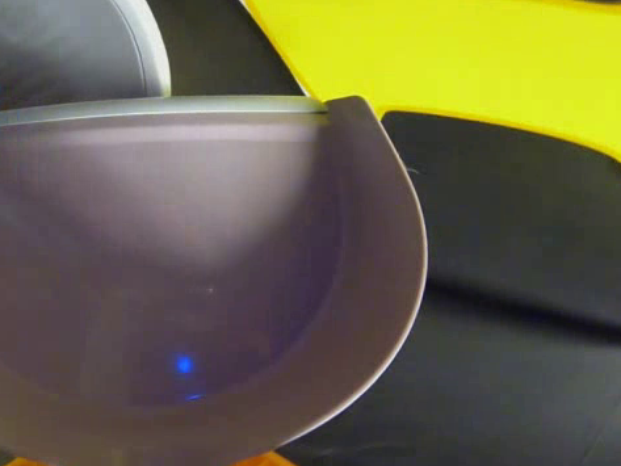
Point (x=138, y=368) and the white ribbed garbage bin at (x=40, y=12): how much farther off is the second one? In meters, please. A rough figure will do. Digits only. 0.04
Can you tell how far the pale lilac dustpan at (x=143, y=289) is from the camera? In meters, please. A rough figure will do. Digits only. 0.16
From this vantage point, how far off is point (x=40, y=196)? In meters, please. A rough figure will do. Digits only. 0.15
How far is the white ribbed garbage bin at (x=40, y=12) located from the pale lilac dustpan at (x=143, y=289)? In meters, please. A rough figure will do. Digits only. 0.20
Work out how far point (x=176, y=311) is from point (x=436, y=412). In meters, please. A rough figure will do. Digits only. 0.40
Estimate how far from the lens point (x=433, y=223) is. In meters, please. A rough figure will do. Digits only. 0.38
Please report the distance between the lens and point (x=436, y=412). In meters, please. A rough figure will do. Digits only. 0.43
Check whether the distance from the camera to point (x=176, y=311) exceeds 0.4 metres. Nope.
